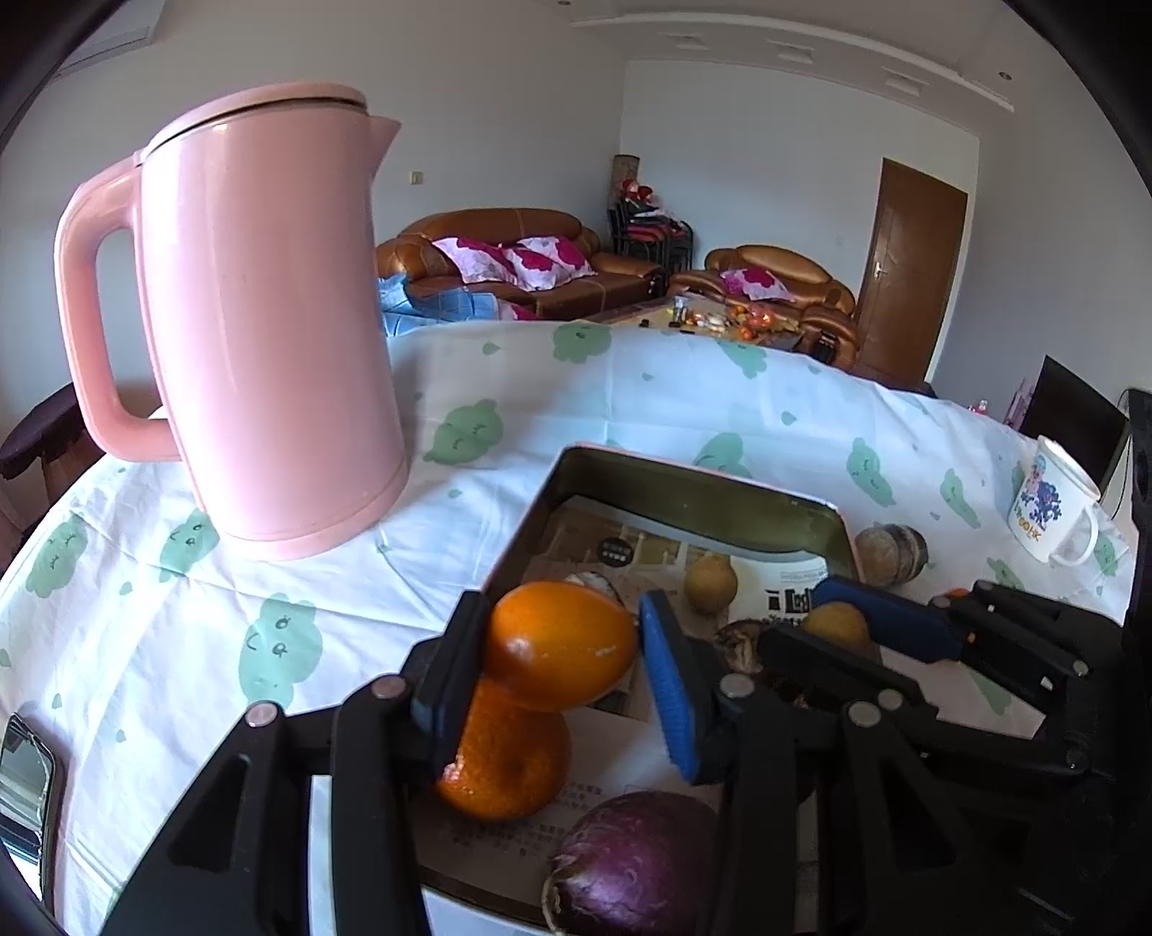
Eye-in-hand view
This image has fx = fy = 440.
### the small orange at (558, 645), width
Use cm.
3.7 centimeters

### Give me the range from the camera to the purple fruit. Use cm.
7.3 centimeters

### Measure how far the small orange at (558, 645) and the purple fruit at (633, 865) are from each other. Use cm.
5.9 centimeters

